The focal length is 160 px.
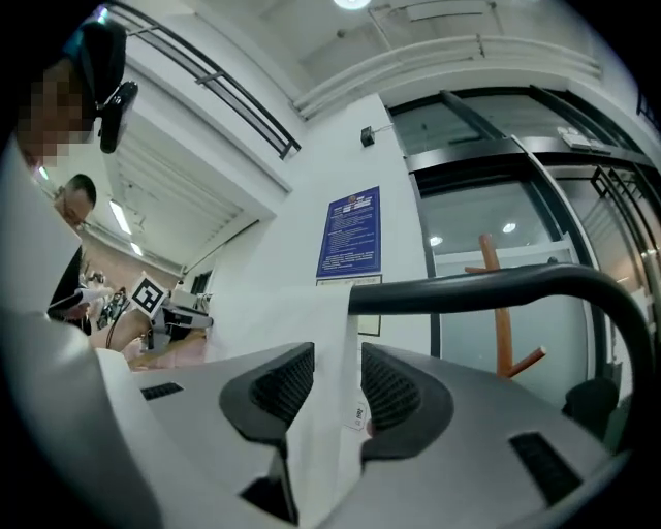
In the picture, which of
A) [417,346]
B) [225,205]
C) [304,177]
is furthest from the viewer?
[225,205]

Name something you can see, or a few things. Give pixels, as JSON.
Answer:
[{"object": "cloth", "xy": [328, 310]}]

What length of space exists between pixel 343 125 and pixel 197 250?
3.843 m

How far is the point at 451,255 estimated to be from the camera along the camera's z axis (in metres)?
0.748

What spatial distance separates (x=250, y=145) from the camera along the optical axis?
0.960m

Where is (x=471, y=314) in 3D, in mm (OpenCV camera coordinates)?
(650, 225, 586)

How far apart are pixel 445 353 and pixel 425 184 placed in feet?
3.555

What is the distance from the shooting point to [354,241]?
654 millimetres

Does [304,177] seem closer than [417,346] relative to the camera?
No

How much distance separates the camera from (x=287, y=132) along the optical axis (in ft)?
5.508

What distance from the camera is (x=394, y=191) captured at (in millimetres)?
646

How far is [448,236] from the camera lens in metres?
0.802

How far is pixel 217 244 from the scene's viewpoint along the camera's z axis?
2.137 meters

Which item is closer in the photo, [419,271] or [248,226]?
[419,271]

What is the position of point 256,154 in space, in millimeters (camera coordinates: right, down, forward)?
(-622, -902, 1014)

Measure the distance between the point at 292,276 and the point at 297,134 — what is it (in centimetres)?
251.7

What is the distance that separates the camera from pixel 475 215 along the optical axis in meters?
0.746

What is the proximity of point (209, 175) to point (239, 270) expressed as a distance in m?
0.842
